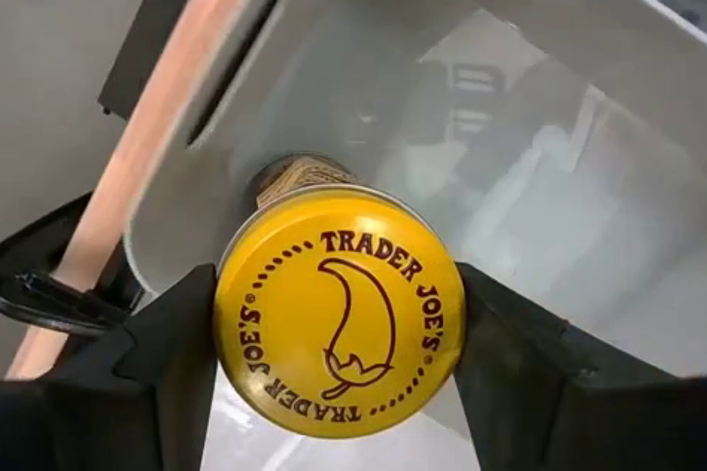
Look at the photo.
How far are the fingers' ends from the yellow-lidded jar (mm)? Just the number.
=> 27
